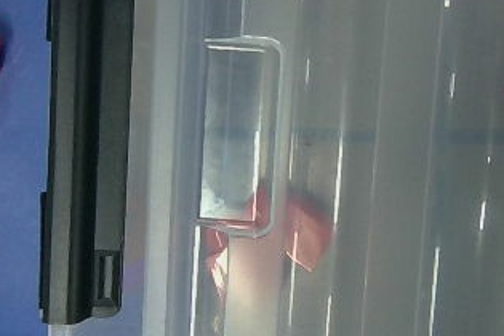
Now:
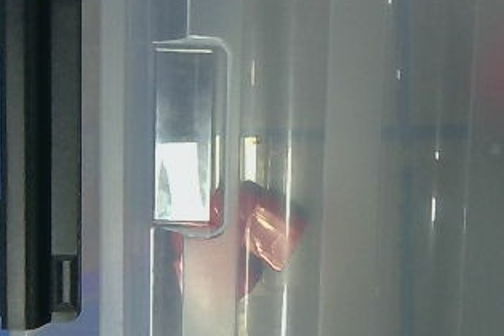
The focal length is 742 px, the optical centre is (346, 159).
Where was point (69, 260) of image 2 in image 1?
[112, 255]
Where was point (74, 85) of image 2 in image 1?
[123, 80]
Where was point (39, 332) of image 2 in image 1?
[79, 326]
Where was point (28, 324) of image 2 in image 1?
[69, 318]
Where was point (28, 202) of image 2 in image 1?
[74, 196]
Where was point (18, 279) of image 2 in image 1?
[61, 272]
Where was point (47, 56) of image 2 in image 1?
[98, 50]
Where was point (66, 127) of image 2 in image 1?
[114, 121]
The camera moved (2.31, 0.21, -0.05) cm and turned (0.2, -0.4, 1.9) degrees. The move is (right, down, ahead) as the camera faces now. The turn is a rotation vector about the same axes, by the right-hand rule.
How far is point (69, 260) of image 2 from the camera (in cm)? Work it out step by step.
In image 1: (112, 255)
Lens distortion: small
Corrected for the turn = (112, 255) rotated by (-0.2, 0.4, -1.9) degrees = (121, 265)
Shift in x = 121 - 69 = 52 px
Pixels from centre = 121 - 346 = -225 px
Depth = (focal length · move right - pixels from centre · move ahead) / shift = (742 · 2.31 - (-225) · (-0.05)) / 52 = (1714.02 - 11.25) / 52 = 1702.77 / 52 = 32.7 cm
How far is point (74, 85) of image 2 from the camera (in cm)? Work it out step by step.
In image 1: (123, 80)
Lens distortion: small
Corrected for the turn = (123, 80) rotated by (-0.2, 0.4, -1.9) degrees = (126, 90)
Shift in x = 126 - 74 = 52 px
Pixels from centre = 126 - 346 = -220 px
Depth = (focal length · move right - pixels from centre · move ahead) / shift = (742 · 2.31 - (-220) · (-0.05)) / 52 = (1714.02 - 11) / 52 = 1703.02 / 52 = 32.8 cm
